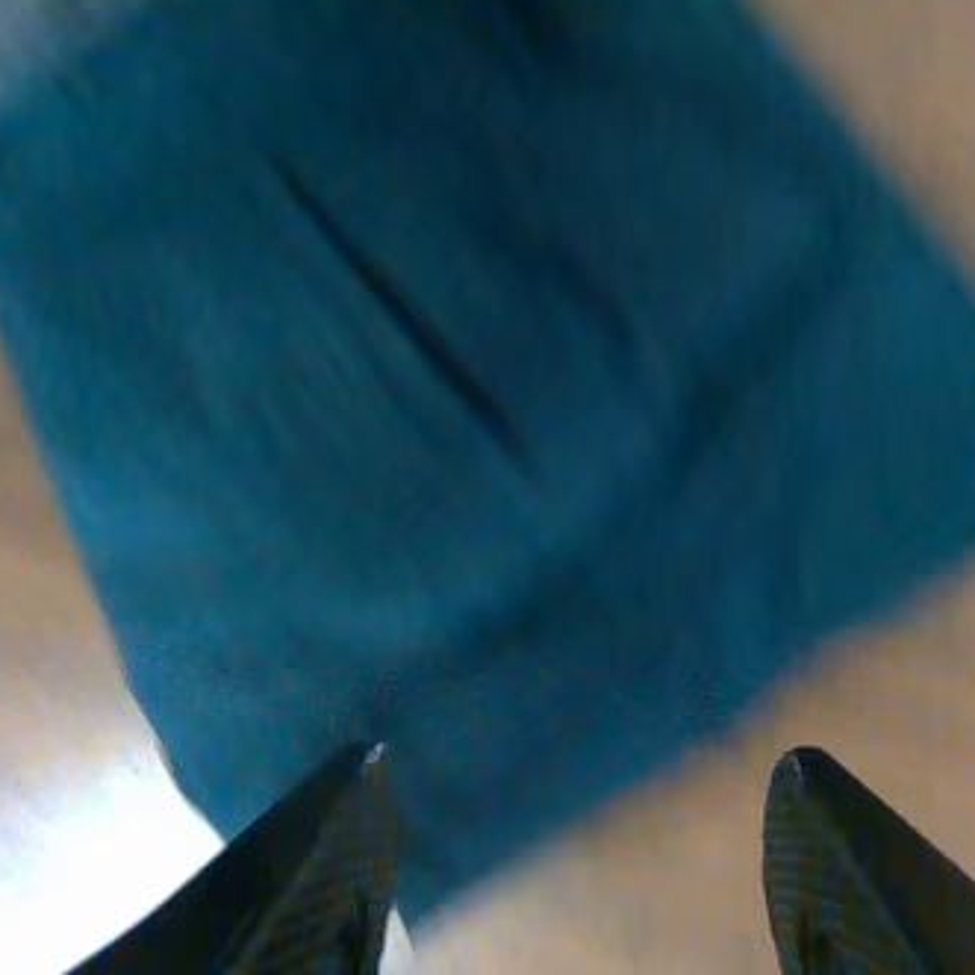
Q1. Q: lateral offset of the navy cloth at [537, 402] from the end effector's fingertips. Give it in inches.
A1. left 0.5 in

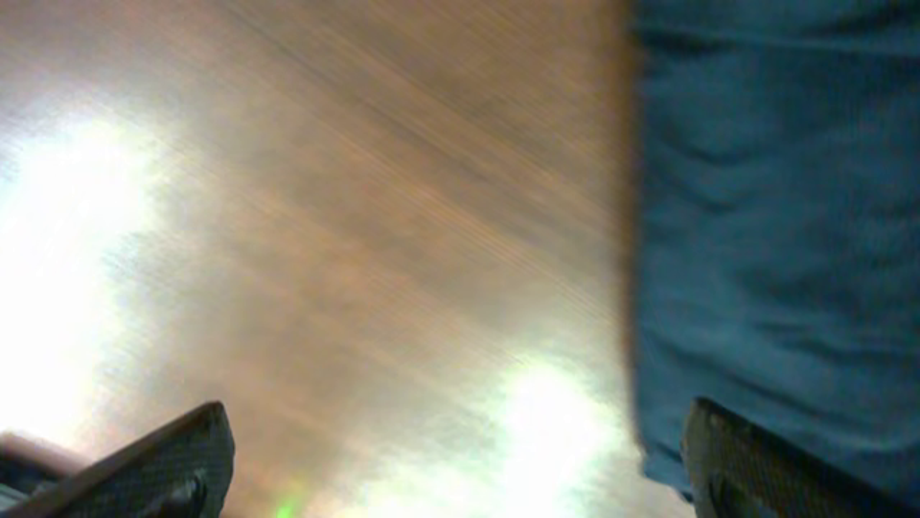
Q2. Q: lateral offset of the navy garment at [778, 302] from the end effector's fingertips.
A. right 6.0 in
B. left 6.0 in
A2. A

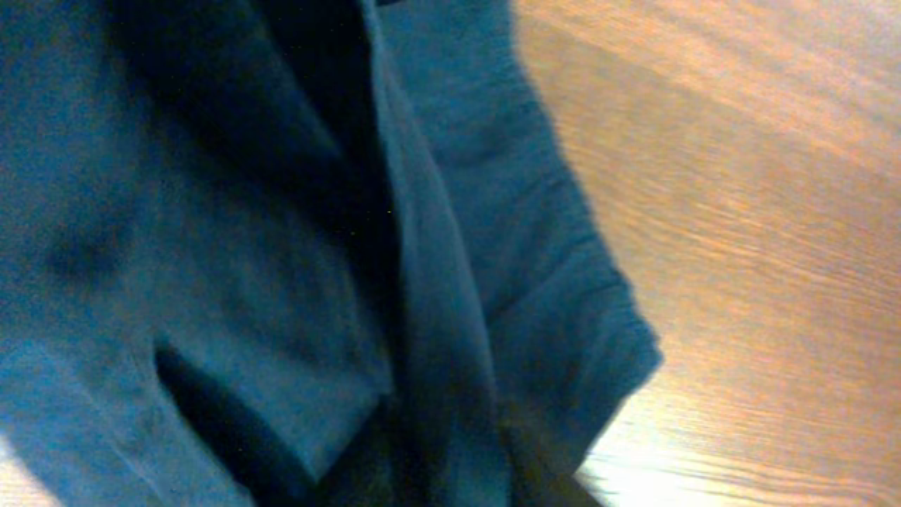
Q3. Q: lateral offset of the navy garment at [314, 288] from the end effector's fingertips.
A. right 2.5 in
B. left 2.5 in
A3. B

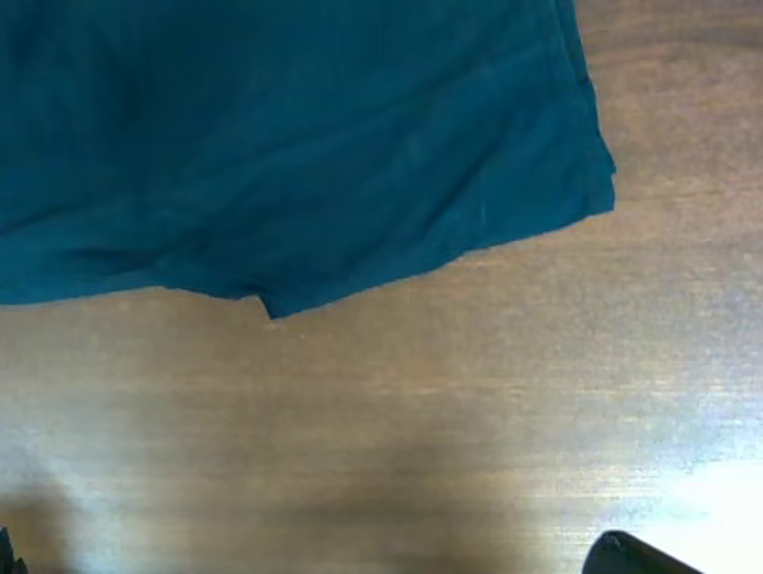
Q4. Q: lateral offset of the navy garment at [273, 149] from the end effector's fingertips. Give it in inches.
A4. left 0.7 in

